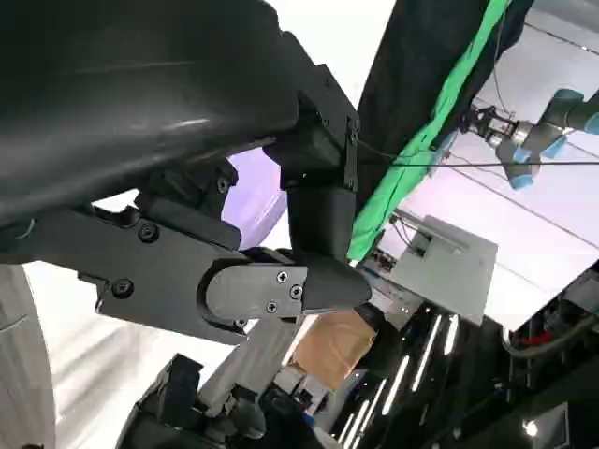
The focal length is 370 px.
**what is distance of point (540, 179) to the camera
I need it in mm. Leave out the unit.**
1901

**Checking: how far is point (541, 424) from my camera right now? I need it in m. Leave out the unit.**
2.927

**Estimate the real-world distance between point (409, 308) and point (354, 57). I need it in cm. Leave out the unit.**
566.0

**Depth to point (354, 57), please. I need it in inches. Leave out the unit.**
19.5

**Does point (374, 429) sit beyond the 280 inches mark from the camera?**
no

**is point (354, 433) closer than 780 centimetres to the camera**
yes

